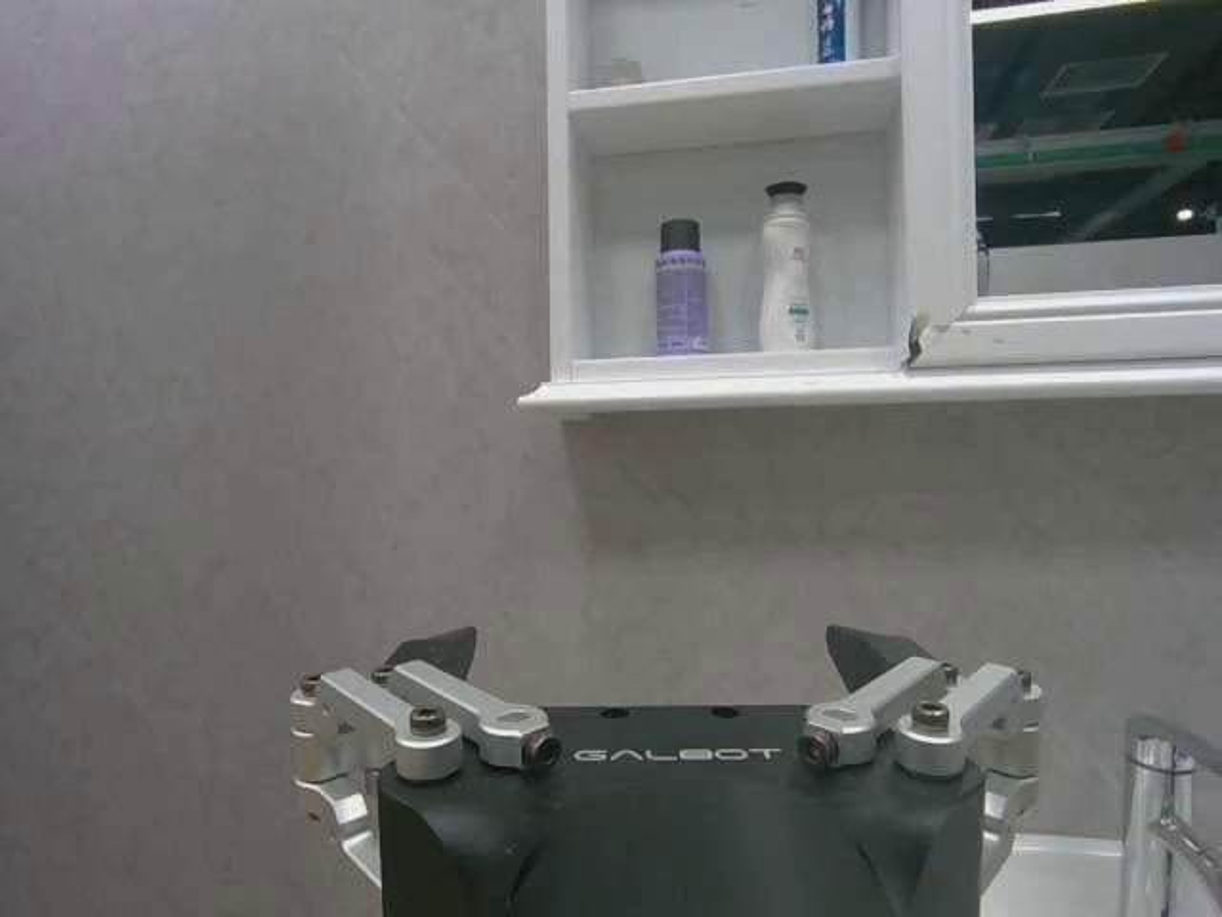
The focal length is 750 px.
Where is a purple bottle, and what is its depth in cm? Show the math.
Position in the image: (680, 262)
Endpoints: (658, 287), (705, 286)
Size in pixels = √((705 − 658)² + (287 − 286)²) = 47 px
Physical size ≈ 4.0 cm
Distance from the camera = focal length × physical size ÷ size in pixels = 750 × 4.0 ÷ 47 = 63.8 cm
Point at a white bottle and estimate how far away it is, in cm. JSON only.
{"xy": [787, 323], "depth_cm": 61.1}
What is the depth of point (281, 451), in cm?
77.2
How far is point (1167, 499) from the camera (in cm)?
60.7
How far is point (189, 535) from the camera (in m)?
0.794
